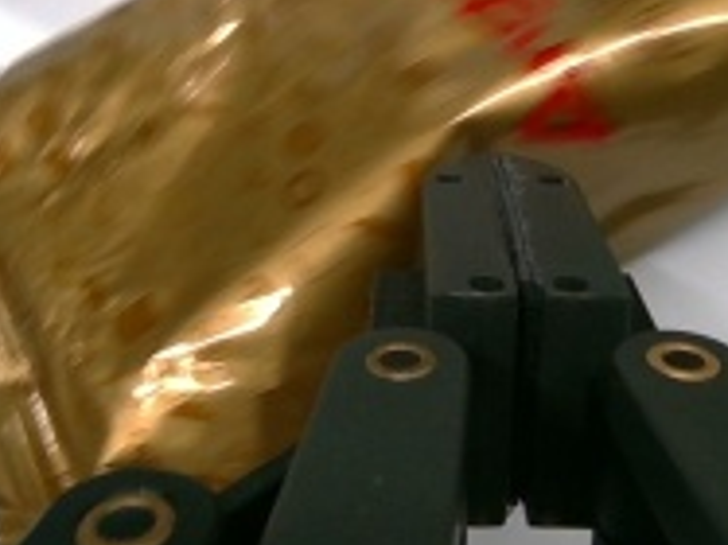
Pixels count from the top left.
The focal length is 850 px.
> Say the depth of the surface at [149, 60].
12.2 cm.
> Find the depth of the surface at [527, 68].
9.9 cm.
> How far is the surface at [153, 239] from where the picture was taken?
10.5 cm.
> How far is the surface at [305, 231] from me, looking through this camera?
9.9 cm.
